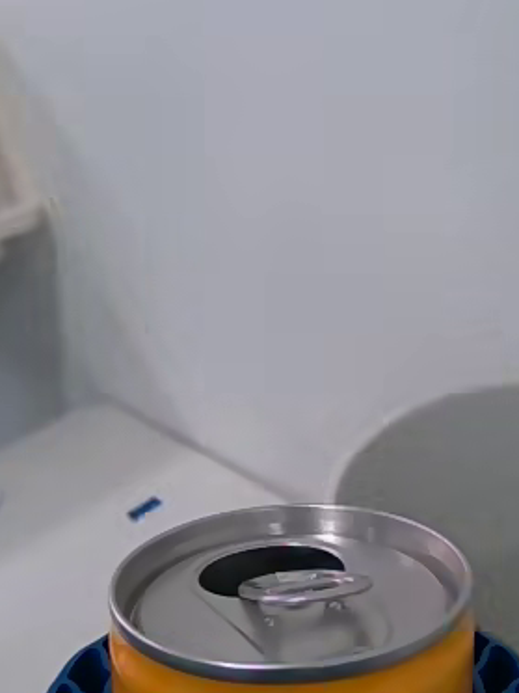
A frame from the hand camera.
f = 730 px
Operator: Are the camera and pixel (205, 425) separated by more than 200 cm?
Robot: nope
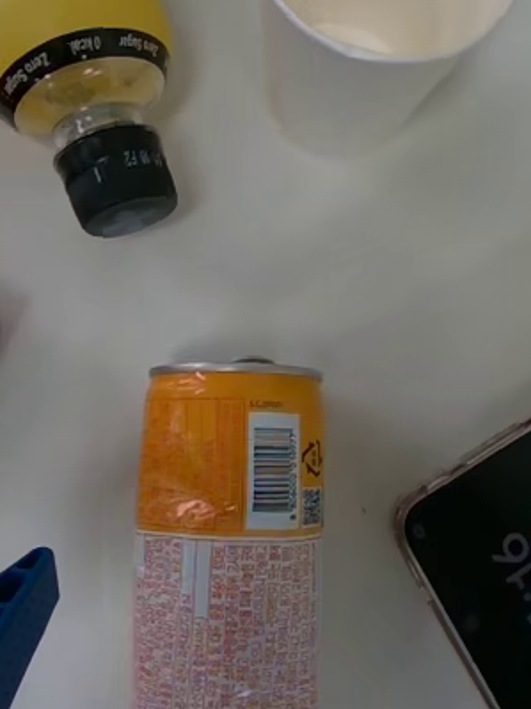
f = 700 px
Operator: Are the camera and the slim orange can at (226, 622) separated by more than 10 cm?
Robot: yep
